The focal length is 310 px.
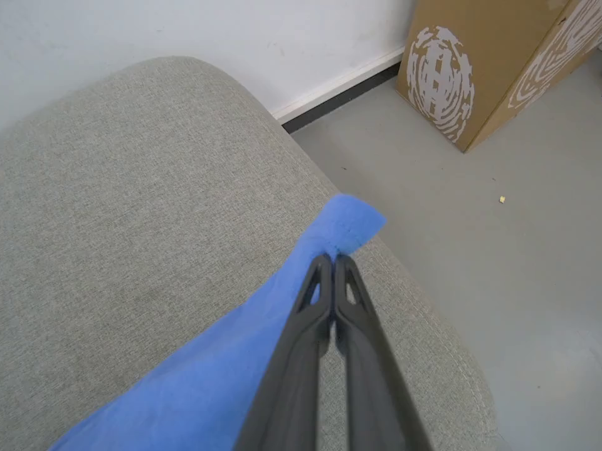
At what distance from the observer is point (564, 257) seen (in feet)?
1.68

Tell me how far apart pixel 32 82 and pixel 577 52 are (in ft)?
2.98

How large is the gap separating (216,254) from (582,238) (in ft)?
2.15

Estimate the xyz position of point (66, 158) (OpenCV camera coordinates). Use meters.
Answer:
(-0.209, -0.060, 0.293)

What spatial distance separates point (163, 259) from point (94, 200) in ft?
0.28

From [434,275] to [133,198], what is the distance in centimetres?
46.9

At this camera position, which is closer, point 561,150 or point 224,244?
point 224,244

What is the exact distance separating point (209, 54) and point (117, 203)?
333 mm

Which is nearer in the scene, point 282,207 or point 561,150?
point 282,207

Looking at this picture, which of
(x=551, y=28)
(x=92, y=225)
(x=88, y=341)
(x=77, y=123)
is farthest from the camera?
(x=551, y=28)

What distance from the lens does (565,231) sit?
53.0cm

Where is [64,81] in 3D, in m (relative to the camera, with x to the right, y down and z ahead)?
(-0.302, -0.185, 0.414)

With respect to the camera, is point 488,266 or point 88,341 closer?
point 88,341

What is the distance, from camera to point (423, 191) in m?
0.59

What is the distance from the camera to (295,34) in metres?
0.54

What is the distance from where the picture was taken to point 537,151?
1.968 feet

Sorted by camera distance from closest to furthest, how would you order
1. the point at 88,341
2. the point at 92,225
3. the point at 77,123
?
the point at 88,341
the point at 92,225
the point at 77,123

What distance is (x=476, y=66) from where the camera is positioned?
0.50 meters

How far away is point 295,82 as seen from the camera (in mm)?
626

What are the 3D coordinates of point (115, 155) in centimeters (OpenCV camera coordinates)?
(-16.4, -6.2, 29.0)

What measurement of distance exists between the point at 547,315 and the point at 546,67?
43.4cm

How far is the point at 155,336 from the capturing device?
0.22m

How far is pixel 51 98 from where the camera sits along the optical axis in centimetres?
42.1
